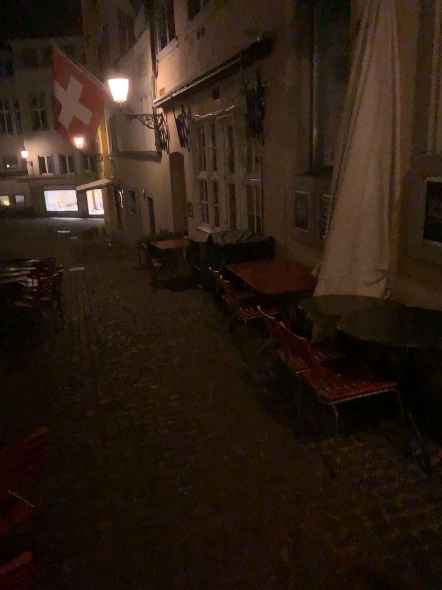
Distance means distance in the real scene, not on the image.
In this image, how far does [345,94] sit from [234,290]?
1923 mm

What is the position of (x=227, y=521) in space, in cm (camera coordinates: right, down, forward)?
(4, 110, 232)

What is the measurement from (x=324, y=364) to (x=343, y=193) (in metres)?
1.35

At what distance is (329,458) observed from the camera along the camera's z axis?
2756 millimetres

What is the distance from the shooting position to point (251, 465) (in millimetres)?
2783

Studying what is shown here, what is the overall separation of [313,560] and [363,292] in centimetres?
219

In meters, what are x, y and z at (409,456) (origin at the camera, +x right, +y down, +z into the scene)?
(1.06, 0.93, 2.73)

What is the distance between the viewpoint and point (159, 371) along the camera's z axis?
177 inches

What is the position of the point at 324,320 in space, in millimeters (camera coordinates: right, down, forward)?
(702, 214, 3291)

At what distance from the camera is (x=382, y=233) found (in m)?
3.68

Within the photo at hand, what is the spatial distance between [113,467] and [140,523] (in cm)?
60

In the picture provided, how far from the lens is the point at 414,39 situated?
10.5ft

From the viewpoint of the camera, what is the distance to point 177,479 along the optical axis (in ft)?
8.93

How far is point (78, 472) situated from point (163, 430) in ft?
2.10

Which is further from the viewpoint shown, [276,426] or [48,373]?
[48,373]

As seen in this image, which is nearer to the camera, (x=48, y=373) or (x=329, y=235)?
(x=329, y=235)

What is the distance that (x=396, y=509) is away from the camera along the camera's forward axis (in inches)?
90.6

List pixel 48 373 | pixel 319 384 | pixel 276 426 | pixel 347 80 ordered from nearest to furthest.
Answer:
pixel 319 384, pixel 276 426, pixel 347 80, pixel 48 373

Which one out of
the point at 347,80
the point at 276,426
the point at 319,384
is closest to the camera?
the point at 319,384

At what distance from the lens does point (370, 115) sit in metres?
3.55

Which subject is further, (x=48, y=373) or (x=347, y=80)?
(x=48, y=373)

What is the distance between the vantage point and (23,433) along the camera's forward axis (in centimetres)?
346

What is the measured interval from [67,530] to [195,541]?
65cm
